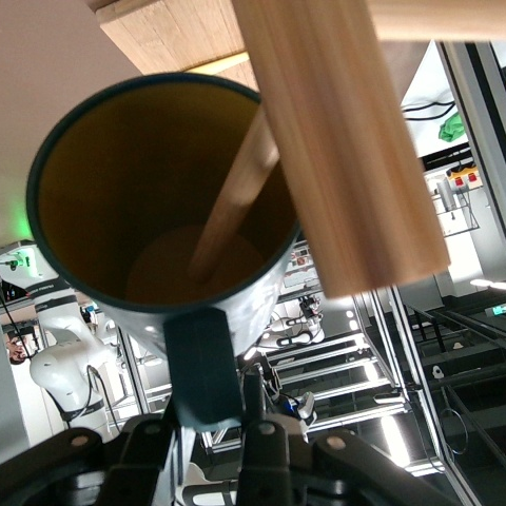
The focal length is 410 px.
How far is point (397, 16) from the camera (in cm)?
7.8
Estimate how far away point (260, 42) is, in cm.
7.5
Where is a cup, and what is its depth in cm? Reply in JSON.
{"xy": [130, 171], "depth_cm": 15.8}
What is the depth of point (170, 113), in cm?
14.2
